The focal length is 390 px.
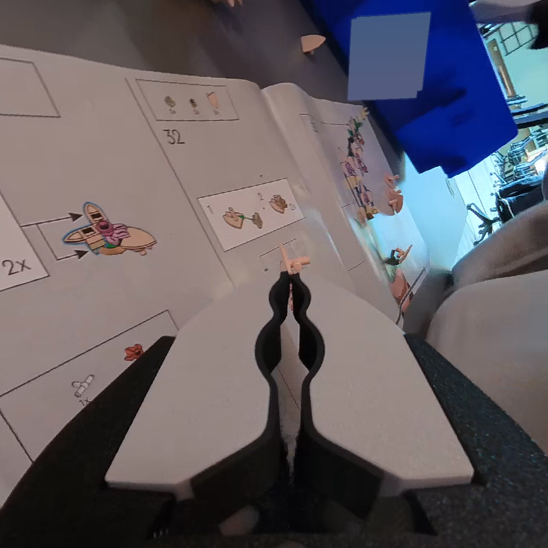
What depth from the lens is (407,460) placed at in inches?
2.50

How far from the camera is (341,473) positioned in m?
0.066

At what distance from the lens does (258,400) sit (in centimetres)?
7.7

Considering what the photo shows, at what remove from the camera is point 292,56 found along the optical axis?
0.978ft

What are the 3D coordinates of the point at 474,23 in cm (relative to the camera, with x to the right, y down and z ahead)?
(16.6, -20.3, 32.4)

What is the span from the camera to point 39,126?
0.123 metres

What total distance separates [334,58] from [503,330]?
0.930 feet

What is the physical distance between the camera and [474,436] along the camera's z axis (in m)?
0.067

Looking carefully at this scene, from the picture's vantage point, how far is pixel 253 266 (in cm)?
17.6

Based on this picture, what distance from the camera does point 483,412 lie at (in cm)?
7.1

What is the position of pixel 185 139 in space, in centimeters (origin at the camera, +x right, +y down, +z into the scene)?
(-3.7, -5.6, 17.2)

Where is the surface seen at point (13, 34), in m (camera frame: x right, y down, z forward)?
(-0.079, -0.073, 0.128)

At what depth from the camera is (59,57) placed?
138mm
